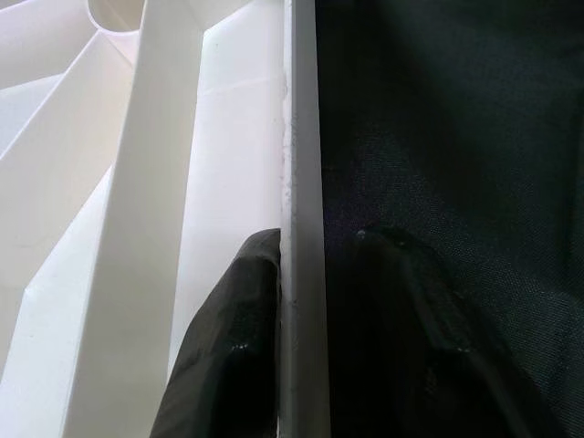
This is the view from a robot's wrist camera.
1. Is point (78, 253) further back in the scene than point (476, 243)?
Yes
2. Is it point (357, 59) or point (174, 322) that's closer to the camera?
Point (174, 322)
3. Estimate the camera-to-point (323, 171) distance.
13.2 cm
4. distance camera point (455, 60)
13.7 cm
